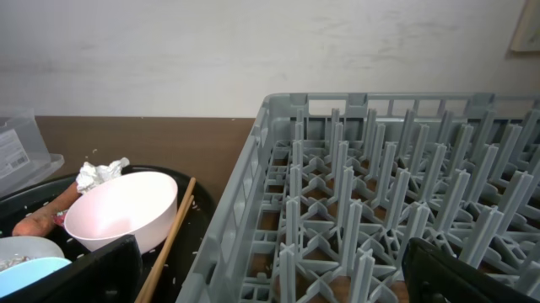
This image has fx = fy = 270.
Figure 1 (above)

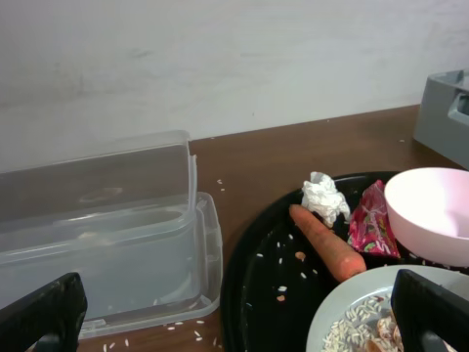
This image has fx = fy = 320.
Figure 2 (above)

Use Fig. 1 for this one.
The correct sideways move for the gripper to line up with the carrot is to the left.
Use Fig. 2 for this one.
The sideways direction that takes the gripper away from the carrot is left.
